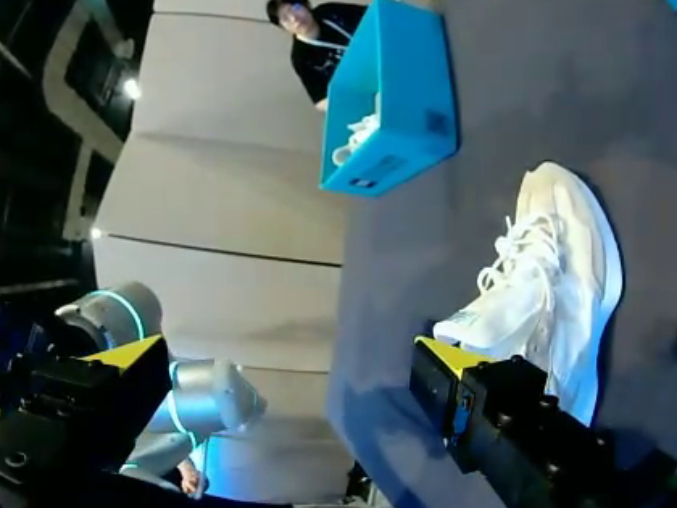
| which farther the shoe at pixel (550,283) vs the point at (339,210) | The point at (339,210). |
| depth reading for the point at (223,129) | 1.86m. |
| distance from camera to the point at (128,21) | 3.46m. |
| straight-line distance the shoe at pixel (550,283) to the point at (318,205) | 1.74m. |
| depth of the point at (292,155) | 2.00m. |
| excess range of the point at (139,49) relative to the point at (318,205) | 1.99m. |
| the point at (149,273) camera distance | 1.61m. |
